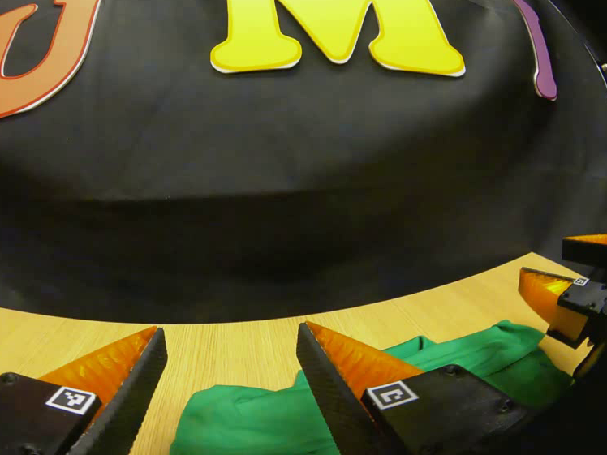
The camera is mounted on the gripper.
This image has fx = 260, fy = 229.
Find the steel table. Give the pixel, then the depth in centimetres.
Not in view.

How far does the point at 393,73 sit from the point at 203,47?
24.5cm.

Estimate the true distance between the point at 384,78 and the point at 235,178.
24.0cm.

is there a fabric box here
No.

